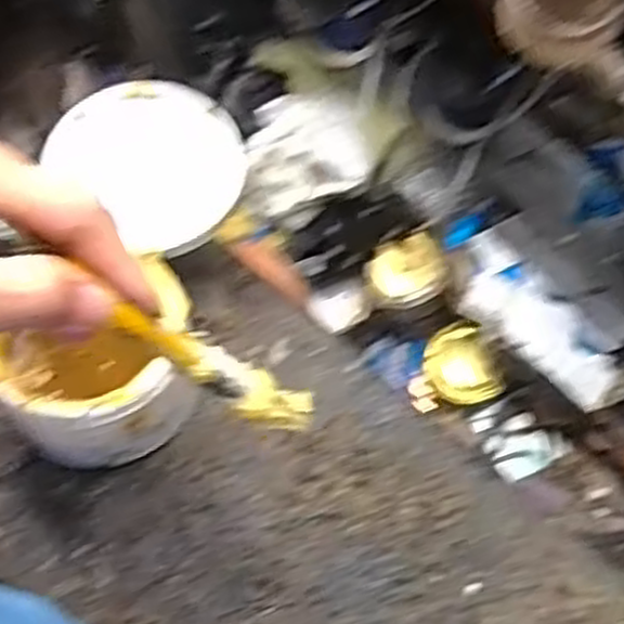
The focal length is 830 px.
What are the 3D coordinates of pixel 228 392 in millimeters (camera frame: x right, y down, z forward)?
(-35, 36, 371)

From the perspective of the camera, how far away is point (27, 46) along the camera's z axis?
0.872m

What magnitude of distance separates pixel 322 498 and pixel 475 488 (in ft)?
0.323

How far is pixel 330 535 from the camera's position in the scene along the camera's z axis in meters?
0.497

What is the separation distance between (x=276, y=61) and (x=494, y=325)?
0.386 metres

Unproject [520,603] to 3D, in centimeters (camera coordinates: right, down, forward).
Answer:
(12.8, 18.0, 48.2)

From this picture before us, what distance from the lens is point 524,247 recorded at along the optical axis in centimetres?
94.5

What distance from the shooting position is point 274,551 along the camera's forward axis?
0.492 metres

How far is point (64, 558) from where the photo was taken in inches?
19.54

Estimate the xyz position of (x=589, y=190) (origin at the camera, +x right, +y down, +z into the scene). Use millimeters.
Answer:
(321, -139, 940)

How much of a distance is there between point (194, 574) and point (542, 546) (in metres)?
0.214

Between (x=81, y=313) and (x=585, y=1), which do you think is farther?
(x=585, y=1)

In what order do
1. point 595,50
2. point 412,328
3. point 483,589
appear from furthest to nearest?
point 412,328, point 595,50, point 483,589

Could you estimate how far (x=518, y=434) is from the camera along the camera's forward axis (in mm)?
1000

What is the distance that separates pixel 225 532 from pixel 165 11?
2.396 ft

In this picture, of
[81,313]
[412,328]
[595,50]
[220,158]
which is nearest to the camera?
[81,313]

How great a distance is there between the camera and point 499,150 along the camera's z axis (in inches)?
37.01

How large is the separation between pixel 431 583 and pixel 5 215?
1.017 feet

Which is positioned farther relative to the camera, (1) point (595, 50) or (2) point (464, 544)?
(1) point (595, 50)

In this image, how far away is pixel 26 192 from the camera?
1.058 ft

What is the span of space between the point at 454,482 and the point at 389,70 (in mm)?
538

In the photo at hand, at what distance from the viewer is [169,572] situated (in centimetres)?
48.7

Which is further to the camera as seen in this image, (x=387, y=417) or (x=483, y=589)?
(x=387, y=417)
